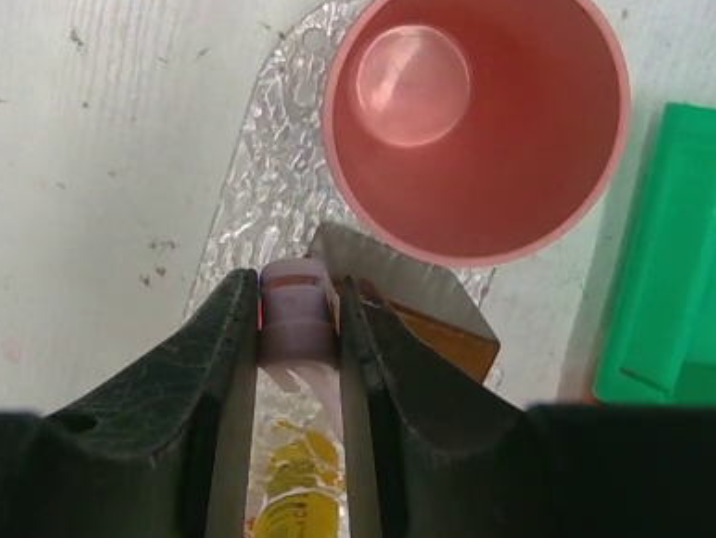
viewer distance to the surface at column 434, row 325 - 23.1 centimeters
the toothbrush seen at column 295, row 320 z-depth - 13.8 centimeters
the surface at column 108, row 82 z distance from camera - 27.5 centimeters
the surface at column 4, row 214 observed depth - 28.8 centimeters
